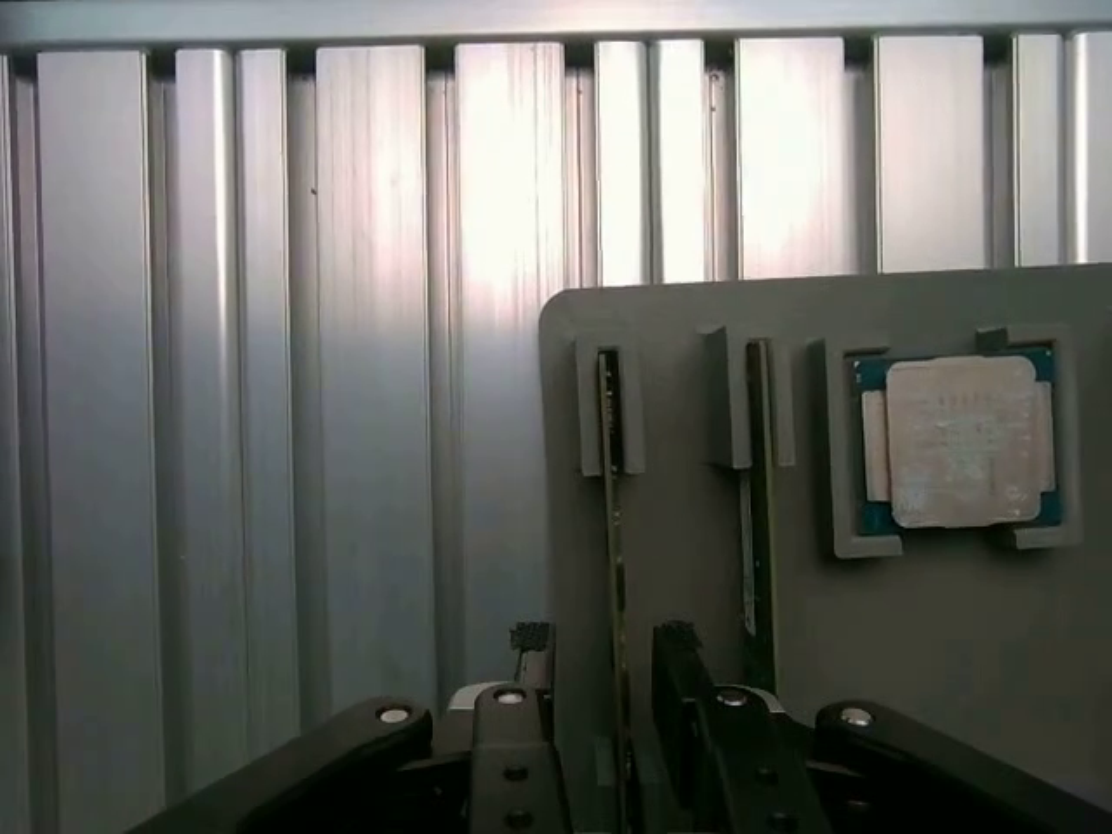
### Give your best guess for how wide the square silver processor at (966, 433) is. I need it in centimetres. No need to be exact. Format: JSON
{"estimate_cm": 4}

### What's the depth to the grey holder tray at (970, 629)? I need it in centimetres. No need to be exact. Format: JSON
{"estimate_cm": 19}

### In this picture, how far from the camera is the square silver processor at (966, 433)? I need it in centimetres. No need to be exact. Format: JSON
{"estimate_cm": 17}

